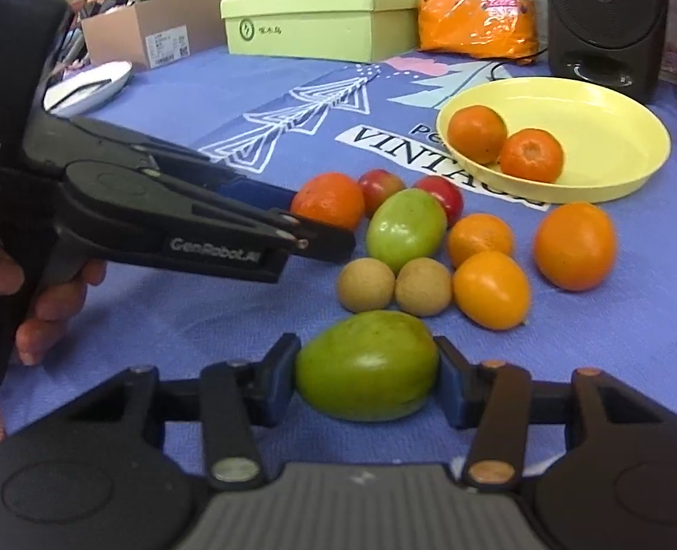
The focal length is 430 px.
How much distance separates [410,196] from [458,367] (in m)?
0.128

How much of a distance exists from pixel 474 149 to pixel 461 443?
20.2 centimetres

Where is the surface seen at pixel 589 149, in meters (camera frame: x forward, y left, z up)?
(0.281, -0.190, 0.092)

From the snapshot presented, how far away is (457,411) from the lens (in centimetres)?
9.8

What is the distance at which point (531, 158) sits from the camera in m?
0.236

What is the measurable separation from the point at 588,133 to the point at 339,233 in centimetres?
24.3

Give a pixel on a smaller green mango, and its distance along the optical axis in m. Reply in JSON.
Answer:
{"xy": [366, 371], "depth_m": 0.118}

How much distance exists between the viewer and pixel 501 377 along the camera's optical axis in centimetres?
8.9

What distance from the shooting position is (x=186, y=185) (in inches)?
6.36

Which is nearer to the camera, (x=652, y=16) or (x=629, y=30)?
(x=652, y=16)

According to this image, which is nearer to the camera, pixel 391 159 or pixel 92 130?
pixel 92 130

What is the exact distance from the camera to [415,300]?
18.4 centimetres

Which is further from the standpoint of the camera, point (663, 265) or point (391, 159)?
point (391, 159)

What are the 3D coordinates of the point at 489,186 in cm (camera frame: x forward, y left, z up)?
(27.1, -10.0, 5.7)

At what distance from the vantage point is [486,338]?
0.181 metres

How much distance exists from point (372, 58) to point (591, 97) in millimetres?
256

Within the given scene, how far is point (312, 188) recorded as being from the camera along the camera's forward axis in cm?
22.6

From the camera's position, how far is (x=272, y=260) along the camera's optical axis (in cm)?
16.3
